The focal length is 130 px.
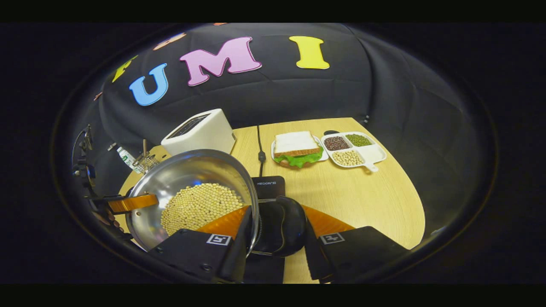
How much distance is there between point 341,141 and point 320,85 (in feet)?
1.21

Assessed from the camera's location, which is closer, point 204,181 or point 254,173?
point 204,181

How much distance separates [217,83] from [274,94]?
0.28 metres

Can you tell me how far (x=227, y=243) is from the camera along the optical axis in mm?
61

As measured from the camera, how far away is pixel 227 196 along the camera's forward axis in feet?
0.64

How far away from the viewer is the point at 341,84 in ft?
1.39

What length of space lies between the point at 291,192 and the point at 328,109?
54.2 cm

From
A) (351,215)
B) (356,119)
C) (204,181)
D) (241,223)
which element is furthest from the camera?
(356,119)

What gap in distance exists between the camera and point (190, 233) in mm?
62

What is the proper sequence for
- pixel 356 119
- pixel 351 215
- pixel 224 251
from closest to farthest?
1. pixel 224 251
2. pixel 351 215
3. pixel 356 119

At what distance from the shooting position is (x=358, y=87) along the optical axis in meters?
0.41

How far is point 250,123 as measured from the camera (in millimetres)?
618

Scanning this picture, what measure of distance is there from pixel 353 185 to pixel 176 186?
0.36 meters

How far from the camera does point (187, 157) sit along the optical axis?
200 mm

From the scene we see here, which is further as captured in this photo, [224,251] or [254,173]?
[254,173]

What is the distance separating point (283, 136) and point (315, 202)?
18.8 centimetres

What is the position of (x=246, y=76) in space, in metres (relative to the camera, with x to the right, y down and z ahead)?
(-0.117, -0.432, 0.416)

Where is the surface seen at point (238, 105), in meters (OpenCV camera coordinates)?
(-0.164, -0.310, 0.536)

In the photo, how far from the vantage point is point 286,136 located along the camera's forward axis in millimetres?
306

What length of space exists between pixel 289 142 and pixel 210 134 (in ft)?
0.63

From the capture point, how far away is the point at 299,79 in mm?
431

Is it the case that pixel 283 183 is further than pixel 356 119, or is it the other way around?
pixel 356 119

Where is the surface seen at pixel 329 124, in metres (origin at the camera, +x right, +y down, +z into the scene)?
(0.203, -0.161, 0.410)
